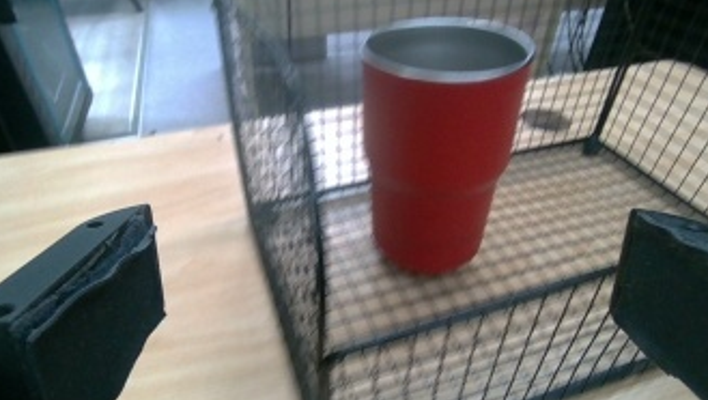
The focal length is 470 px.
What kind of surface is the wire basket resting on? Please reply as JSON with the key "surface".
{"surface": "light wooden tabletop"}
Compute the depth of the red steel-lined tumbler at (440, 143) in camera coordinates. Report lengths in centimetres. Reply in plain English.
It's roughly 22.7 cm from the lens.
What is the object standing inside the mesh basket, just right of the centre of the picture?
It is a tumbler-style cup with an open top.
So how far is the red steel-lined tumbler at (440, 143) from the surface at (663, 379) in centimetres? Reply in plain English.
It comes to 17.8 cm.
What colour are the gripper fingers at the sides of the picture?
The gripper fingers are black.
